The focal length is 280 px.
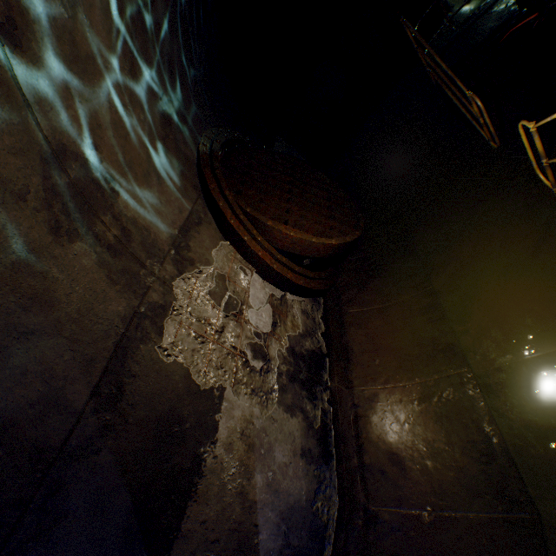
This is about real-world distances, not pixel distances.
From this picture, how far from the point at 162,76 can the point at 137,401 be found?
3.17 metres

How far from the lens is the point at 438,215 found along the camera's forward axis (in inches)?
187

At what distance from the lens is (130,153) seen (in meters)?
2.37

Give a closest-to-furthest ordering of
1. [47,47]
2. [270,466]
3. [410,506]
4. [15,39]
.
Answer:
[15,39], [47,47], [270,466], [410,506]

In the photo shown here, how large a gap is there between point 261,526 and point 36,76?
10.9ft

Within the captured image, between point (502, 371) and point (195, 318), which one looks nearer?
point (195, 318)

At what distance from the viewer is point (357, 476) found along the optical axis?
295 cm

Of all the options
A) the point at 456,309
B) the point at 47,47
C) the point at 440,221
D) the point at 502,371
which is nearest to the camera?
the point at 47,47

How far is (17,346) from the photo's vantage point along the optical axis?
4.48 ft

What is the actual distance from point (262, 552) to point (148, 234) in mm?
2683

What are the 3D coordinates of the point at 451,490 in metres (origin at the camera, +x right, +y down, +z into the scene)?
(1.61, 1.98, 2.59)

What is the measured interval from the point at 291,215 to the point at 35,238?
9.71 feet

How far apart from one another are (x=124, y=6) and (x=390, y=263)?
175 inches

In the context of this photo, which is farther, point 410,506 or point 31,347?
point 410,506

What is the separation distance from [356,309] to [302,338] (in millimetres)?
1240

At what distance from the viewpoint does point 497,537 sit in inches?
88.9

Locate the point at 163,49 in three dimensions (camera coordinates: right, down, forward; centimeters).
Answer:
(-120, -240, 293)

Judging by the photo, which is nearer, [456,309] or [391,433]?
[391,433]

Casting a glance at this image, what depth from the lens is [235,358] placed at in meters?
2.66

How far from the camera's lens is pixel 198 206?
10.6ft

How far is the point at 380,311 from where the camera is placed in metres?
4.24

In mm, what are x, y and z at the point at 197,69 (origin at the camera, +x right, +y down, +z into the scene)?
(-1139, -2948, 3939)

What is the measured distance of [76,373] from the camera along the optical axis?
1585mm
